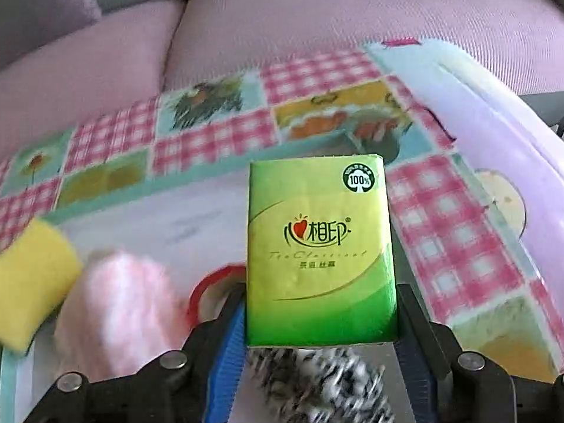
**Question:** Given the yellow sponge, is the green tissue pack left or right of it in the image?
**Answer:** right

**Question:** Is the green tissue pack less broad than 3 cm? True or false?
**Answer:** false

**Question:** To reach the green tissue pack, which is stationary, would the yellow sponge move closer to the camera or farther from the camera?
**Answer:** closer

